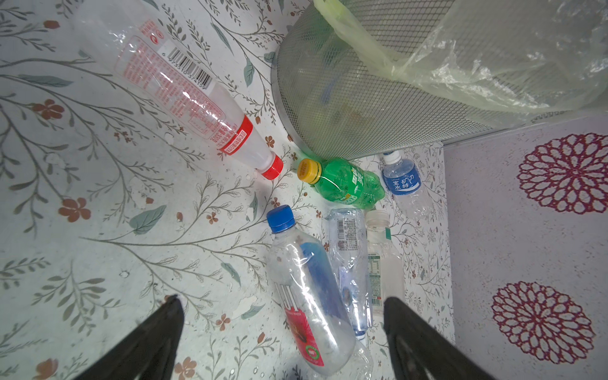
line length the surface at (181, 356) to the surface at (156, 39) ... 256 mm
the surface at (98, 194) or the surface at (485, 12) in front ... the surface at (485, 12)
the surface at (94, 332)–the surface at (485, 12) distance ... 336 mm
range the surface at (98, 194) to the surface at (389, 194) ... 479 mm
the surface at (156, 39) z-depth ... 163 mm
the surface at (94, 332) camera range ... 165 mm
